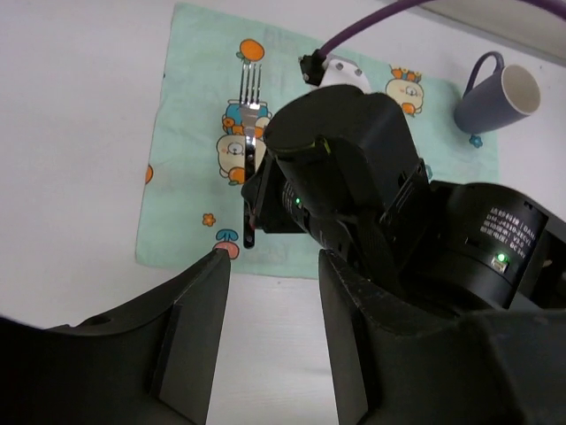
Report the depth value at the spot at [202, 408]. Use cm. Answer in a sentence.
Seen from the camera, the spot at [202, 408] lies at a depth of 10 cm.

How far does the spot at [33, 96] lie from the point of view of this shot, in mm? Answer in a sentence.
Seen from the camera, the spot at [33, 96] lies at a depth of 388 mm.

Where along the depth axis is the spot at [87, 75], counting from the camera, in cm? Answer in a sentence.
The spot at [87, 75] lies at roughly 41 cm from the camera.

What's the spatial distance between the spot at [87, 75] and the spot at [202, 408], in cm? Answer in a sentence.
The vector from the spot at [87, 75] to the spot at [202, 408] has a length of 44 cm.

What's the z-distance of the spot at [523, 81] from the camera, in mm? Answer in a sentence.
Seen from the camera, the spot at [523, 81] lies at a depth of 526 mm.

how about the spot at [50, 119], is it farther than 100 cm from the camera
No.

